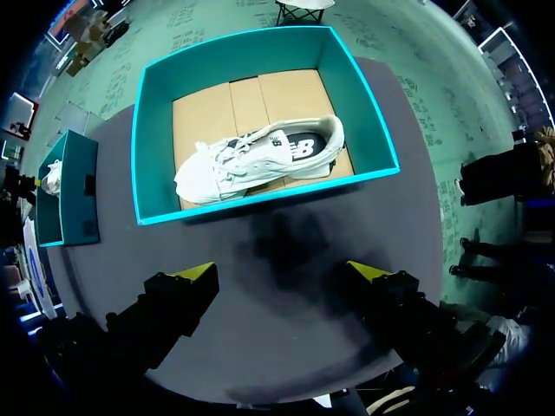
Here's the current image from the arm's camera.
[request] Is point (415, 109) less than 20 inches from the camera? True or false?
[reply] false
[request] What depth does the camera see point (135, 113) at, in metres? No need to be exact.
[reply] 0.20 metres from the camera.
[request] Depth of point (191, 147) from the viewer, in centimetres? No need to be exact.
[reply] Roughly 33 centimetres.
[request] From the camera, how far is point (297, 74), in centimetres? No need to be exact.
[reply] I'd estimate 35 centimetres.
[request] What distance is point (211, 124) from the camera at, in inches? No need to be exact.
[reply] 13 inches, roughly.
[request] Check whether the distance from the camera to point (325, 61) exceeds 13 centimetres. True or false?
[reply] true
